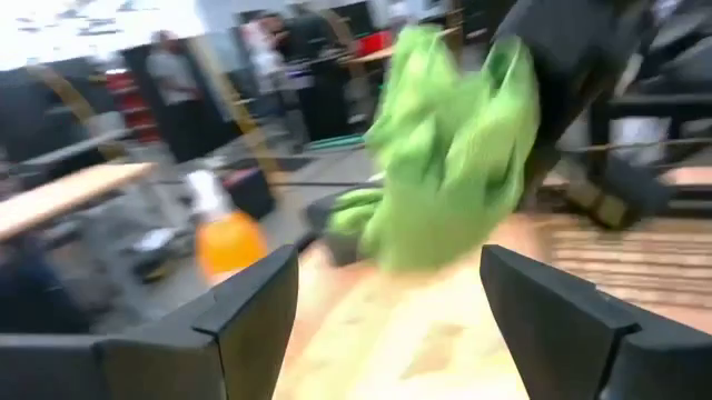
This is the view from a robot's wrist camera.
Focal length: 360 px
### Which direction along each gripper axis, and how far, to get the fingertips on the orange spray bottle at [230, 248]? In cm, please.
Left by 17.2 centimetres, then down by 15.1 centimetres, then forward by 30.8 centimetres

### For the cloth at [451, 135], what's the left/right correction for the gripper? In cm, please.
Right by 3.0 centimetres

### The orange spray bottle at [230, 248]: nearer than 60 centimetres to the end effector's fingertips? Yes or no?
Yes

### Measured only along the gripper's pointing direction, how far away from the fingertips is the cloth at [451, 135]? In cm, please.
Approx. 6.1 centimetres

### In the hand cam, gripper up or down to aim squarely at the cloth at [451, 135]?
Up

